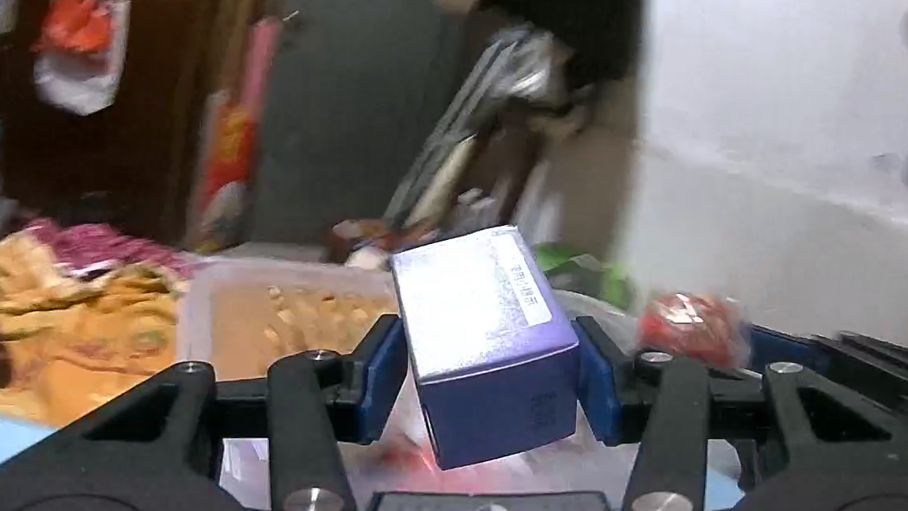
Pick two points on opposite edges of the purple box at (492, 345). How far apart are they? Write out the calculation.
True size ≈ 5.9 cm
Opposite edges: (465, 235), (519, 454)
Apparent size = √((519 - 465)² + (454 - 235)²) = 226 px
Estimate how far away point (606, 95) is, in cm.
138.6
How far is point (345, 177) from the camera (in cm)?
258.7
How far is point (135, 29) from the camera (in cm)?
182.9
